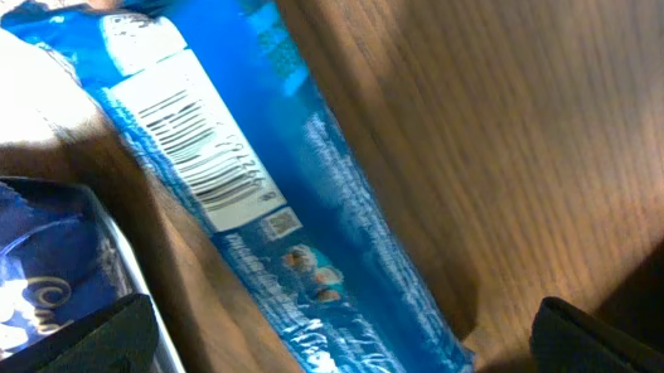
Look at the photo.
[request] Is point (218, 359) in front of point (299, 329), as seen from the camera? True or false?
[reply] false
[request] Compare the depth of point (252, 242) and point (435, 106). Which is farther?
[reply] point (435, 106)
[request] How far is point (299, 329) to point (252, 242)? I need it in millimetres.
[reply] 32
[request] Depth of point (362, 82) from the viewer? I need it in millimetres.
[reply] 128
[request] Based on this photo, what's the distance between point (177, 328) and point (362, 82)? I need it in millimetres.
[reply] 103
